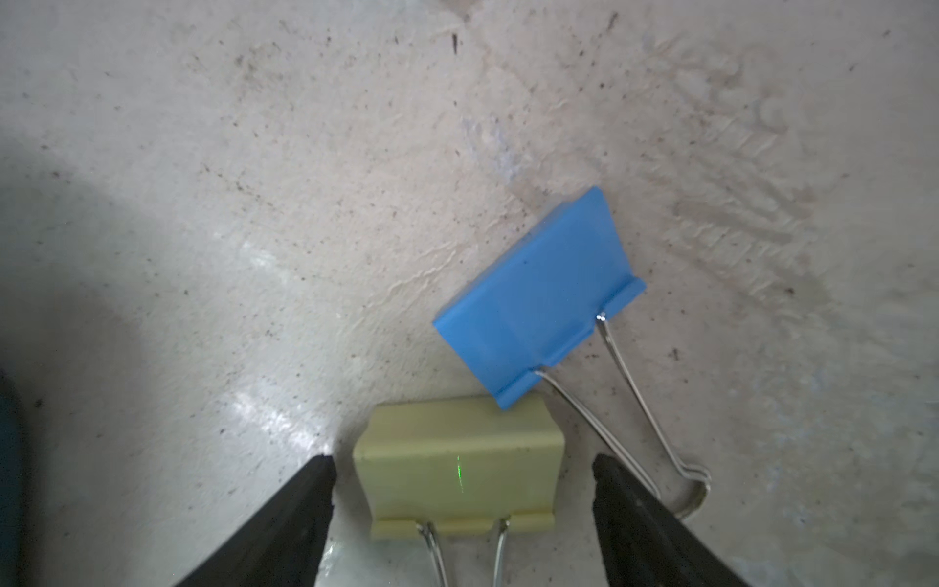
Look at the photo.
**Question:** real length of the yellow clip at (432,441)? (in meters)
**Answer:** Roughly 0.052 meters.

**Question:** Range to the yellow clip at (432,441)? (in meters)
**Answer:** Roughly 0.084 meters from the viewpoint.

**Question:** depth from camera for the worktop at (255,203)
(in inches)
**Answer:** It's 4.0 inches away.

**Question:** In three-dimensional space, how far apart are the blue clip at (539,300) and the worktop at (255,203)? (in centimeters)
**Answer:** approx 9.0 centimeters

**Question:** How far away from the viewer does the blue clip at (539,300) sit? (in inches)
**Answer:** Its depth is about 3.4 inches.

